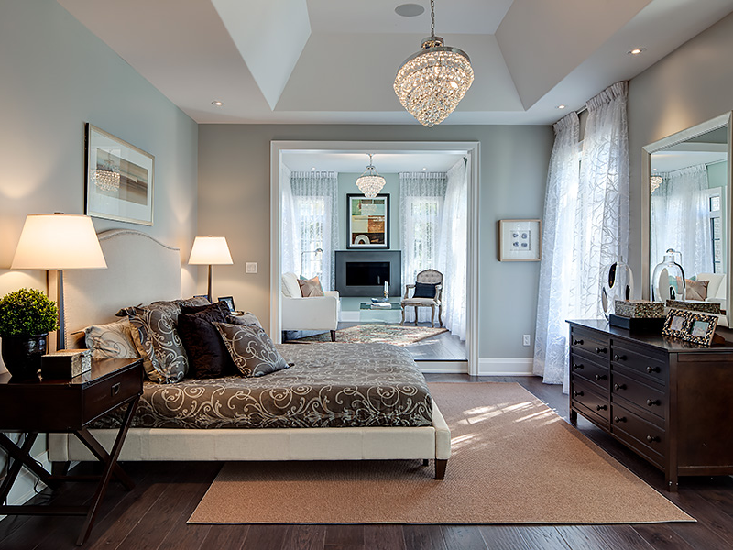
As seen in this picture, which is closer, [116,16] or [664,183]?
[116,16]

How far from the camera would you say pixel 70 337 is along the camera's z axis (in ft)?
8.89

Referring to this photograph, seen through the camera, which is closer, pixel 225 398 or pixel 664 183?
pixel 225 398

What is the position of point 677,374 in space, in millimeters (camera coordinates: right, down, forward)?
(1601, 511, 2561)

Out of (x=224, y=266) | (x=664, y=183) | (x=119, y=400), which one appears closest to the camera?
(x=119, y=400)

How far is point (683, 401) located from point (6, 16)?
3777 millimetres

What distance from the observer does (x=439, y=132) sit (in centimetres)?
507

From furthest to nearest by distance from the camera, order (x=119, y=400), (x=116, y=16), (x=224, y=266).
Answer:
1. (x=224, y=266)
2. (x=116, y=16)
3. (x=119, y=400)

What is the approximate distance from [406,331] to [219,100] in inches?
183

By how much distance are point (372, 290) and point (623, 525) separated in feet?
22.8

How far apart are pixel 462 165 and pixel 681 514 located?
5.79 metres

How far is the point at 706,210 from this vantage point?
2.94 metres

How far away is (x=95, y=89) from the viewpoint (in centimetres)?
305

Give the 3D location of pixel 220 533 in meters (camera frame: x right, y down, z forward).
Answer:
(-0.64, 1.14, 2.19)

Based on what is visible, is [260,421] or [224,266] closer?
[260,421]

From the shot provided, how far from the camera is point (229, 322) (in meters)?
3.32

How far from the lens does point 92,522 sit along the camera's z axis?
2133 millimetres

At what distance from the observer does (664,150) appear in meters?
3.35

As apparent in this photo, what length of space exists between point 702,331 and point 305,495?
7.48 ft

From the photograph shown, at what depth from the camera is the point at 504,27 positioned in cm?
405

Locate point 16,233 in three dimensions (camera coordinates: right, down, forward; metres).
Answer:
(-1.68, -0.20, 2.38)

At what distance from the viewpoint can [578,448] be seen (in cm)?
317

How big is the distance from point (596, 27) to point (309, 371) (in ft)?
9.11
